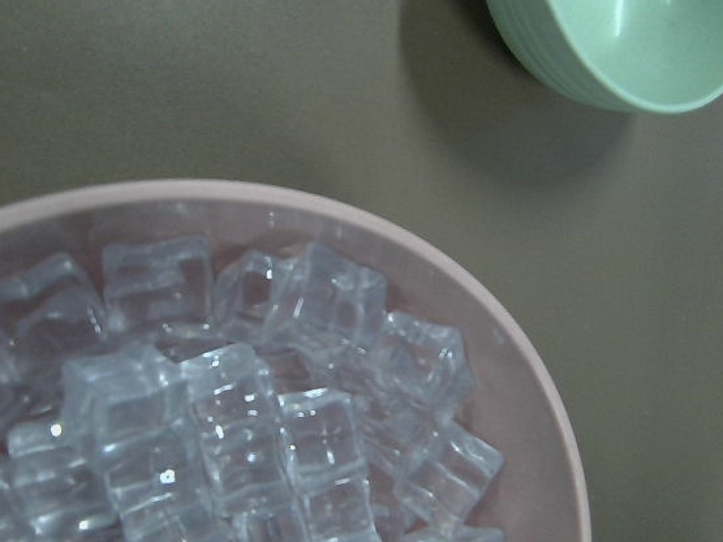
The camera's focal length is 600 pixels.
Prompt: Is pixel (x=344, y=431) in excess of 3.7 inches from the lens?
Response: Yes.

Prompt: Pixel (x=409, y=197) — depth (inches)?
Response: Around 9.6 inches.

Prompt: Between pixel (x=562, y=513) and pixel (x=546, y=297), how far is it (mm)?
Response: Around 134 millimeters.

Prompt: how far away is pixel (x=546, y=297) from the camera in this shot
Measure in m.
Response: Around 0.282 meters.

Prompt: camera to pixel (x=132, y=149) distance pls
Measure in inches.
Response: Around 7.6 inches.

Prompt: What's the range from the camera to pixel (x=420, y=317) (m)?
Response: Around 0.160 meters.

